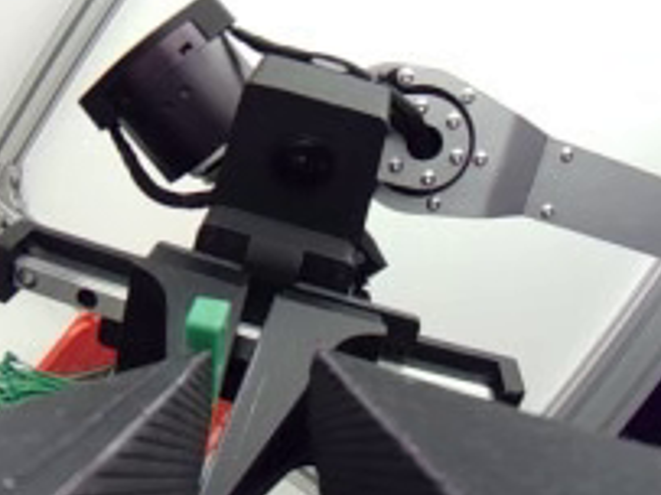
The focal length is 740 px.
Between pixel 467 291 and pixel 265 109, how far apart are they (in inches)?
24.62

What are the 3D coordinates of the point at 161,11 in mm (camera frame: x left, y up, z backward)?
(197, 276, -819)

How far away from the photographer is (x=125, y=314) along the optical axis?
0.638ft

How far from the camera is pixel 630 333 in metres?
0.746

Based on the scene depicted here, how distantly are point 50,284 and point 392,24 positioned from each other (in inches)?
25.34

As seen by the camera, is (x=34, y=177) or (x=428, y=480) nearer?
(x=428, y=480)

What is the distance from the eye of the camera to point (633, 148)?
0.757m

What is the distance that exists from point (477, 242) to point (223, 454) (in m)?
0.669

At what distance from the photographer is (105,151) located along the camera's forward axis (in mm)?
848

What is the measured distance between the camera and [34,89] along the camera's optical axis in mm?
819

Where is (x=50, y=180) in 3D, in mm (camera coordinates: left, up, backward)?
(345, 79, -864)

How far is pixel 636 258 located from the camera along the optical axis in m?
0.769

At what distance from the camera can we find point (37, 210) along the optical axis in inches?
34.26

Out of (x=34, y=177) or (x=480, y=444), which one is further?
(x=34, y=177)

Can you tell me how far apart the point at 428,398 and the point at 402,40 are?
29.33 inches

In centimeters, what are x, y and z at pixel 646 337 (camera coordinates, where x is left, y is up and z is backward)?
(-34.0, -10.2, -74.2)

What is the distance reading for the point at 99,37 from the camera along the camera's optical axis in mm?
828

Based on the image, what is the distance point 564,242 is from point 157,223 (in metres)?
0.463

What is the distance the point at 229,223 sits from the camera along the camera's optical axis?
0.214 metres

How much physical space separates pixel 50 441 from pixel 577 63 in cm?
78.5
